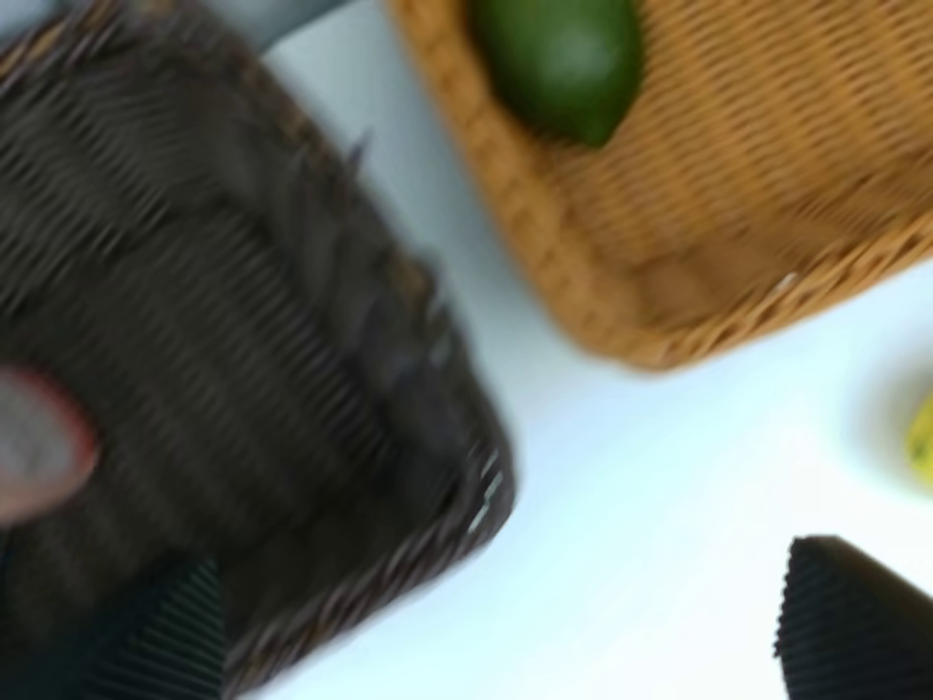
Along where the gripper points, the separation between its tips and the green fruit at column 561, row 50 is 227mm.
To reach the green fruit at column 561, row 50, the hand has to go right.
